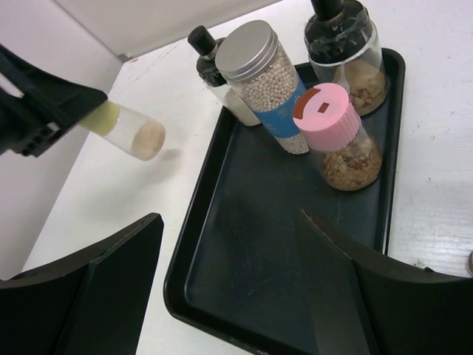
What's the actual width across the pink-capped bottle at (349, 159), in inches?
1.9 inches
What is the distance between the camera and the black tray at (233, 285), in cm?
32.8 centimetres
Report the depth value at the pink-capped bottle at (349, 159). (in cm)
25.8 centimetres
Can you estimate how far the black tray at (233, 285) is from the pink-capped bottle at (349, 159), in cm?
18.6 centimetres
